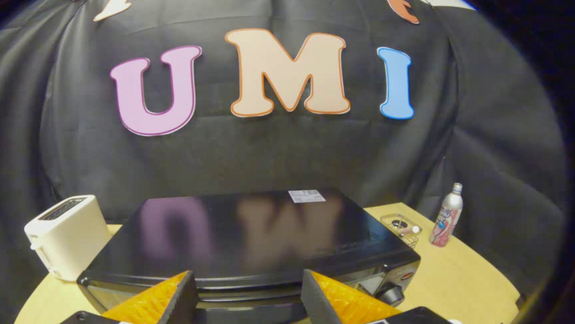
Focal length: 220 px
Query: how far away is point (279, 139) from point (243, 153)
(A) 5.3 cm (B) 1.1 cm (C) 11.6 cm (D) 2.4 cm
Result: C
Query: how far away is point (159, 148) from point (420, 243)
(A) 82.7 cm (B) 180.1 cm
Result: A
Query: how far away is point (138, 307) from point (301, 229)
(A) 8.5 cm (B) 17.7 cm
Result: B
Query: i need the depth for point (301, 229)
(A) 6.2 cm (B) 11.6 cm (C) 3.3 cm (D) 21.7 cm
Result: D
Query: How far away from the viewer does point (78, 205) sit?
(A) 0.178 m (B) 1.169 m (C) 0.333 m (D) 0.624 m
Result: C
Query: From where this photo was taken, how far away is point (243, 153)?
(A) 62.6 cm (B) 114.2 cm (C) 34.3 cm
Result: A
